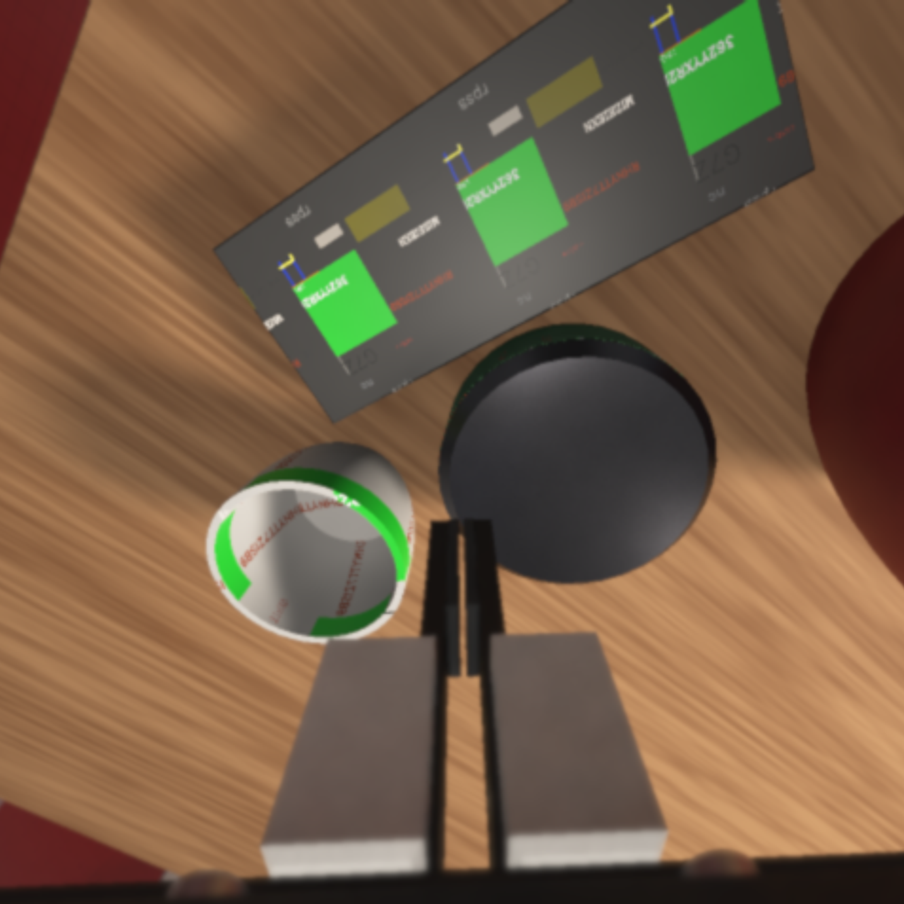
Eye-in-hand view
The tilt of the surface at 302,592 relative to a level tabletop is 85°.
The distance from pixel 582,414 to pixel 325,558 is 117 millimeters.
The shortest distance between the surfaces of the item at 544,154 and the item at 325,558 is 8 millimeters.
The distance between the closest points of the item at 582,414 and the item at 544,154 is 5 millimeters.
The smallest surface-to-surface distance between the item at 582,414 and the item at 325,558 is 13 millimeters.
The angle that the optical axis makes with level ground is 65°.
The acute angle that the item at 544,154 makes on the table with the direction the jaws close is 28°.
